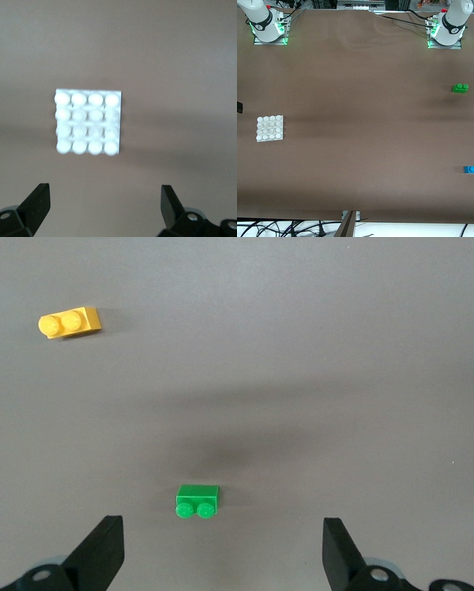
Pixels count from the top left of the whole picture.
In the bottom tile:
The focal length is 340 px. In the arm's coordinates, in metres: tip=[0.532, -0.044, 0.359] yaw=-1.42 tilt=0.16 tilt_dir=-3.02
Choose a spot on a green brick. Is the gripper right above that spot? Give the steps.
Green brick: pixel (197, 500)
Where the gripper would land: (240, 377)
Gap right in the image ≈ -0.072 m
Gap up in the image ≈ -0.187 m
Image right, in the arm's axes = (cos(yaw), sin(yaw)) = (cos(-1.42), sin(-1.42)) = (0.150, -0.989)
Image up, in the arm's axes = (-sin(yaw), cos(yaw)) = (0.989, 0.150)
Move = gap right * image right + gap up * image up = -0.072 * (0.150, -0.989) + (-0.187) * (0.989, 0.150) = (-0.196, 0.043) m
Goal = tip + move = (0.532, -0.044) + (-0.196, 0.043) = (0.336, -0.001) m
Length of the move = sqrt((-0.196)^2 + 0.043^2) = 0.201 m
Lined up (within 0.02 m)? 0.201 >= 0.02, so no
